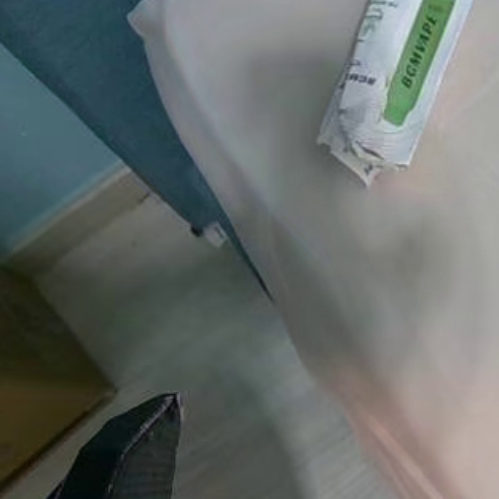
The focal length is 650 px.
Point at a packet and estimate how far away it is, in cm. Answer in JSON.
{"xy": [400, 62], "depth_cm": 30.3}
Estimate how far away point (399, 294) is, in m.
0.286
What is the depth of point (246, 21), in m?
0.339
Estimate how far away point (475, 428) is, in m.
0.264
